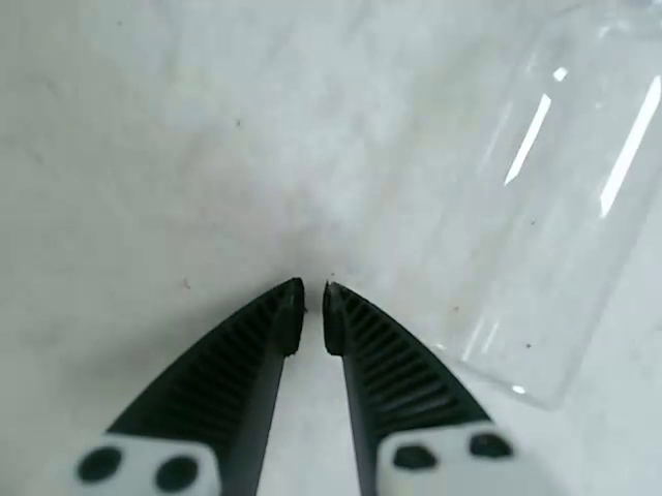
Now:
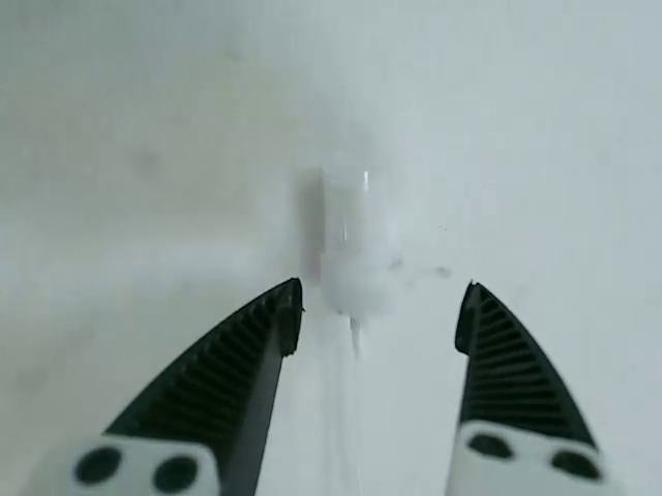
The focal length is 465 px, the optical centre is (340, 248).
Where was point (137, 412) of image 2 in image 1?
on the gripper
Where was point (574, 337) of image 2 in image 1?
out of view
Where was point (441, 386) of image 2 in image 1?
out of view
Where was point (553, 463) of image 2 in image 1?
on the gripper
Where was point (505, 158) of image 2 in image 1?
out of view
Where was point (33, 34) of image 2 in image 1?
out of view
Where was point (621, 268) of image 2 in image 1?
out of view
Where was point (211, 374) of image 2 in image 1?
on the gripper
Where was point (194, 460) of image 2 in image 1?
on the gripper
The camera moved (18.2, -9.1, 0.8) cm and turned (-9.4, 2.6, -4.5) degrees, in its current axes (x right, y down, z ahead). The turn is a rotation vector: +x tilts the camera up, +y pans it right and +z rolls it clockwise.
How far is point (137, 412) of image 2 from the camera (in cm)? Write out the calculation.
Same point in image 1: it moves with the camera, so can't triangulate
Estimated depth: about 8.6 cm
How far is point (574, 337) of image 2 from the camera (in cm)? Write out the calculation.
Same point in image 1: out of view, so can't triangulate
Estimated depth: about 19.5 cm
